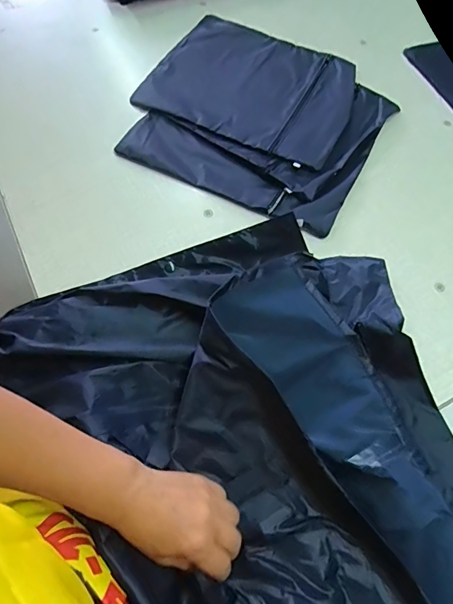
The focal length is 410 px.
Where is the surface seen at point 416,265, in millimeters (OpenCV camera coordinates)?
(257, -49, 555)

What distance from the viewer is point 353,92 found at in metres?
0.697

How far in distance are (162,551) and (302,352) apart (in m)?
0.231

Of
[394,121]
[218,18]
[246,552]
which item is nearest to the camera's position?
[246,552]

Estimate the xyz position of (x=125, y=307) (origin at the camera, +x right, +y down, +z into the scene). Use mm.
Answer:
(-117, 7, 473)

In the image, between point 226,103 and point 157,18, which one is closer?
point 226,103

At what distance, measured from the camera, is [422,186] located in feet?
2.019

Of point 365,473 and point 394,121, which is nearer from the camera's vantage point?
point 365,473

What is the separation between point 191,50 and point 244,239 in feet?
1.420

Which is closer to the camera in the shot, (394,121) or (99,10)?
(394,121)

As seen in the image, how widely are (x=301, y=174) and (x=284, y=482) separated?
423mm

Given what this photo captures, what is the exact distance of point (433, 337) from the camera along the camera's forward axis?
1.664 feet

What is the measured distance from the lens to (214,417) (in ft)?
1.379

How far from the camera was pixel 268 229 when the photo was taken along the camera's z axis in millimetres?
527

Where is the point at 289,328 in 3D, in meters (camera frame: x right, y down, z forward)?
(0.071, 0.029, 0.460)

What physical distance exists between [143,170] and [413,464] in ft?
1.697

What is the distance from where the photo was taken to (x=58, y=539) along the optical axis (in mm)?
335

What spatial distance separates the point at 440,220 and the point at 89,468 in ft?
1.798

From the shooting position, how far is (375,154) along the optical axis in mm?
632

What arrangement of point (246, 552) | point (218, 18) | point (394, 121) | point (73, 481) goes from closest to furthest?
point (73, 481), point (246, 552), point (394, 121), point (218, 18)

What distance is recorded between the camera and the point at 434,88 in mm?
722

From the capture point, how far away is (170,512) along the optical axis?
0.344 meters

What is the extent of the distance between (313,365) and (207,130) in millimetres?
412
